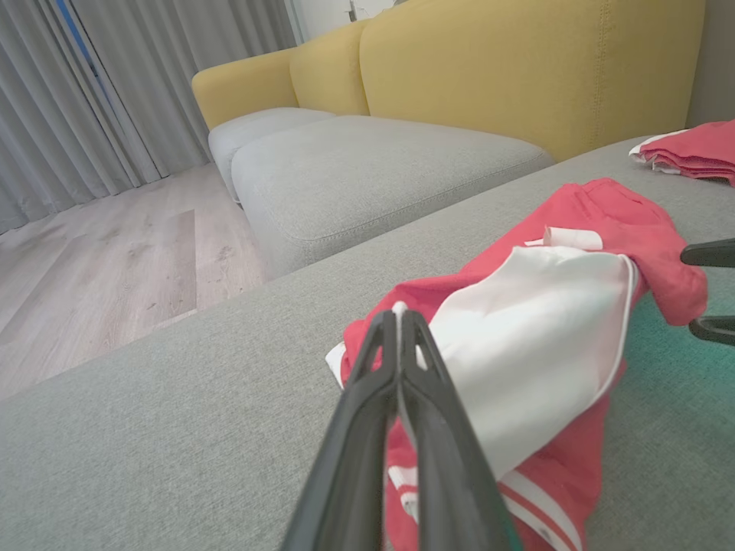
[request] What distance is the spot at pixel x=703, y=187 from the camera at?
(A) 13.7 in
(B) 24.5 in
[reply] (A) 13.7 in
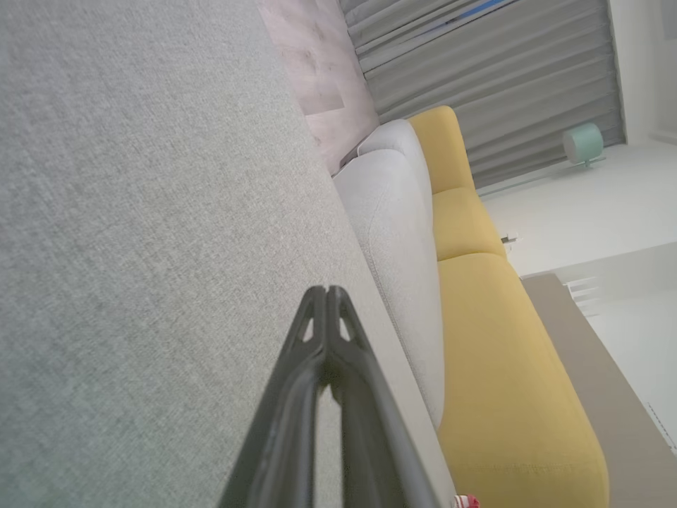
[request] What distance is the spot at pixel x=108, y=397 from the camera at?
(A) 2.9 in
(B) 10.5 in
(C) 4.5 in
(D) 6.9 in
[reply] (C) 4.5 in
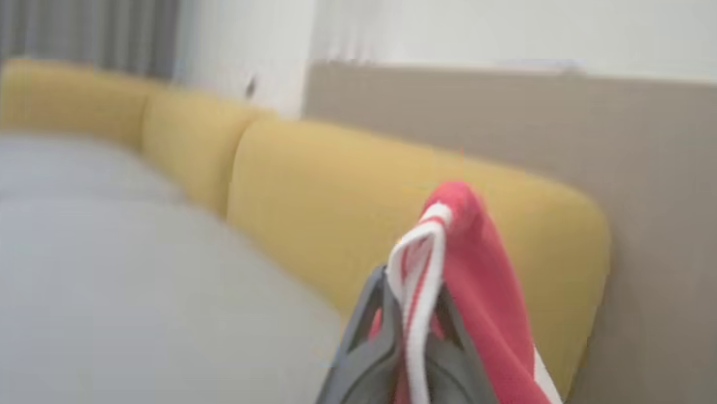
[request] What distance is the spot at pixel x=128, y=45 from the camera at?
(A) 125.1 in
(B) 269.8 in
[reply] (A) 125.1 in
